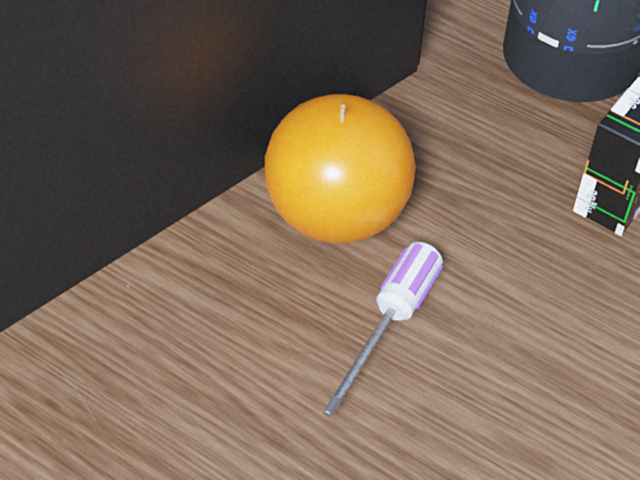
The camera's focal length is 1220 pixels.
**Question:** Estimate how far from the lens the screwdriver at x=395, y=303 is.
1. 1.12 metres
2. 0.63 metres
**Answer:** 2.

**Question:** Report the depth value at pixel x=226, y=132.
1. 1.53 metres
2. 1.01 metres
3. 2.32 metres
4. 0.66 metres
**Answer:** 4.

**Question:** Find the real distance, not the image one, between pixel x=407, y=75 and the screwdriver at x=395, y=303.
1. 0.09 metres
2. 0.19 metres
**Answer:** 2.

**Question:** Please compute the straight-line distance between pixel x=136, y=443 and pixel x=103, y=159.
1. 0.14 metres
2. 0.26 metres
**Answer:** 1.

**Question:** What's the depth to pixel x=322, y=146?
1. 0.62 metres
2. 0.39 metres
**Answer:** 1.

**Question:** Depth of pixel x=103, y=159 from the viewer?
1. 1.59 metres
2. 0.98 metres
3. 2.59 metres
4. 0.61 metres
**Answer:** 4.

**Question:** I need the depth offset of pixel x=407, y=75 relative to pixel x=161, y=106, please.
1. 0.08 metres
2. 0.15 metres
3. 0.02 metres
4. 0.04 metres
**Answer:** 2.

**Question:** Which object has the greater depth, pixel x=136, y=443 or pixel x=557, y=97?
1. pixel x=136, y=443
2. pixel x=557, y=97
**Answer:** 2.

